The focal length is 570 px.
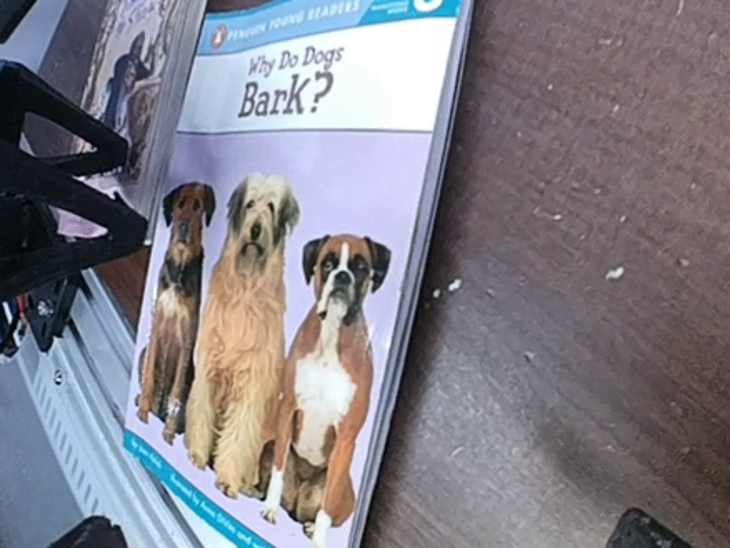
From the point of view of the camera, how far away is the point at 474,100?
6.91 inches

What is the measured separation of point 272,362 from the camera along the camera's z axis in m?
0.199

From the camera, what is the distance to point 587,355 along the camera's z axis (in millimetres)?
147

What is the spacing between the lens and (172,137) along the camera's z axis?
268 millimetres

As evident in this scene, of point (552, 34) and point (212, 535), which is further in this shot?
point (212, 535)

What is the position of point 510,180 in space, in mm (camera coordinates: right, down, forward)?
(44, -28, 166)

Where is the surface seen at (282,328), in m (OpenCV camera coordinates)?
(-0.029, 0.019, 0.198)

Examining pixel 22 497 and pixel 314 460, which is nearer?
pixel 314 460

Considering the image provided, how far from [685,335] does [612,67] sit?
0.079m

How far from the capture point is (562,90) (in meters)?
0.157

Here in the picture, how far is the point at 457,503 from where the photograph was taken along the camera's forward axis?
0.542 feet

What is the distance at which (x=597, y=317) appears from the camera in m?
0.146

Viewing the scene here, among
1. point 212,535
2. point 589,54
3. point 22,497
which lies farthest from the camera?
point 22,497

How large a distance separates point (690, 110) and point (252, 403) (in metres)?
0.175

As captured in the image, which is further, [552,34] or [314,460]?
[314,460]

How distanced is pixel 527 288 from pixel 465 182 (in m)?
0.040

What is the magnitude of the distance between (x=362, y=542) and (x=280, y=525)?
3.0 centimetres

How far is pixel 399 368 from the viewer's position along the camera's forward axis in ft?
0.577

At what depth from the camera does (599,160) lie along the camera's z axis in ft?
0.490

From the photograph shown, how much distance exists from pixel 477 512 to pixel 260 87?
0.597ft

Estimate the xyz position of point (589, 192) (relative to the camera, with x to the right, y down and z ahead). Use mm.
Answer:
(64, -23, 151)

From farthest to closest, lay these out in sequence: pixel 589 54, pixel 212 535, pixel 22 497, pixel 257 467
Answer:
pixel 22 497
pixel 212 535
pixel 257 467
pixel 589 54

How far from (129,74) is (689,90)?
29.5cm
